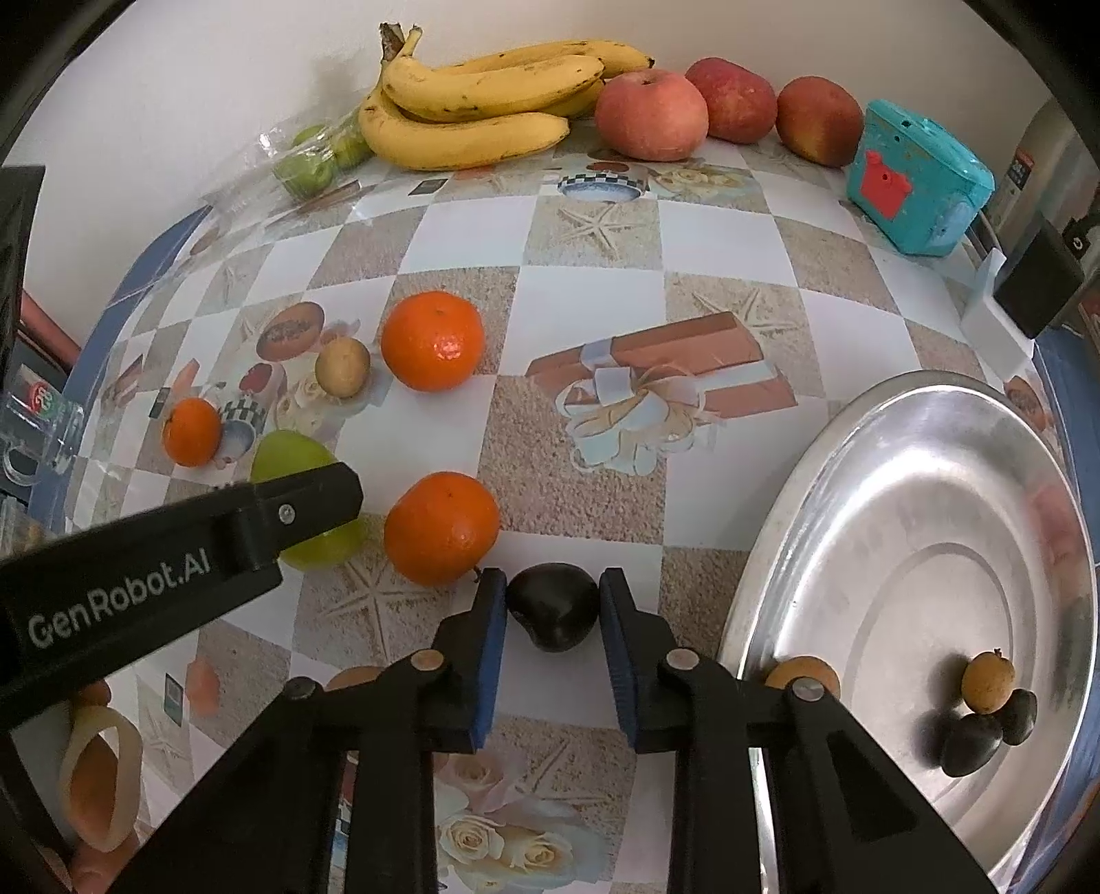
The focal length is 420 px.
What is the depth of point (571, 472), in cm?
14.5
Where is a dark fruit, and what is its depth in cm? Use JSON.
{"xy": [555, 597], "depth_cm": 11.5}
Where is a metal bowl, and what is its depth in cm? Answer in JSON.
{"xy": [887, 522], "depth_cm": 11.9}
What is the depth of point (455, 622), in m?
0.094
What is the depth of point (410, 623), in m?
0.134
